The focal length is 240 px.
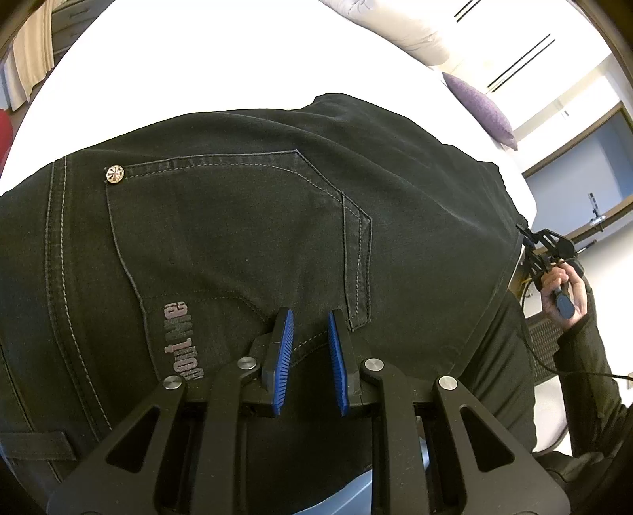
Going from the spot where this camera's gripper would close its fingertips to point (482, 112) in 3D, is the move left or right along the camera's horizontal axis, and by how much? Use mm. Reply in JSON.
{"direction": "right", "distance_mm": 772}

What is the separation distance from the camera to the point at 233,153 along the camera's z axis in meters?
0.160

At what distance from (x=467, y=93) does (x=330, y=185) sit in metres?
1.158

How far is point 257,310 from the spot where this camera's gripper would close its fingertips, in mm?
30

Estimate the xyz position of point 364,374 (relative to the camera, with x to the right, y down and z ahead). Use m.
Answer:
(0.019, 0.041, 0.077)

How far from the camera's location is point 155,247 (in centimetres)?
11.6

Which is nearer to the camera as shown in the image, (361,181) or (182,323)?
(182,323)

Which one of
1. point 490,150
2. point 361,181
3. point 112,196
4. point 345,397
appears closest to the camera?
point 345,397

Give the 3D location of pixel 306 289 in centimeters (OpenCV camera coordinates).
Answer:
(-0.2, 2.0, 14.8)

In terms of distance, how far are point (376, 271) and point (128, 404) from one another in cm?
18.3

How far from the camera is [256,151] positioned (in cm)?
17.0

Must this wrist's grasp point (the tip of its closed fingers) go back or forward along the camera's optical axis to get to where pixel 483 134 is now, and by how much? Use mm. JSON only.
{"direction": "forward", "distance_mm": 601}

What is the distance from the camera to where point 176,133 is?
0.468 ft

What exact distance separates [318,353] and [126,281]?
115mm

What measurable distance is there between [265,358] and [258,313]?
0.051 m

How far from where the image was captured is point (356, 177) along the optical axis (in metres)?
0.201

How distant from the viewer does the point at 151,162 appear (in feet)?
0.416

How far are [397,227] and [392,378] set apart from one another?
15.3 cm

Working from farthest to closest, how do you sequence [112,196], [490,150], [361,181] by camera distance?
[490,150], [361,181], [112,196]

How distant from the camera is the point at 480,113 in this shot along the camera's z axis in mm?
752

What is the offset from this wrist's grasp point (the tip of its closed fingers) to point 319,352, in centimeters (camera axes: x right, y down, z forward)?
(0.6, 2.1, 0.6)

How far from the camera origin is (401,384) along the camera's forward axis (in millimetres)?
68

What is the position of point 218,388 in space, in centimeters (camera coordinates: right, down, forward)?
(-2.9, 4.2, 6.6)

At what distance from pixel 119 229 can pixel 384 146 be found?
0.832ft

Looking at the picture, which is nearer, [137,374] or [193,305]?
[137,374]

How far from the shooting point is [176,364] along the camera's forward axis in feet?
0.331

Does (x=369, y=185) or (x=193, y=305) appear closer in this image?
(x=193, y=305)
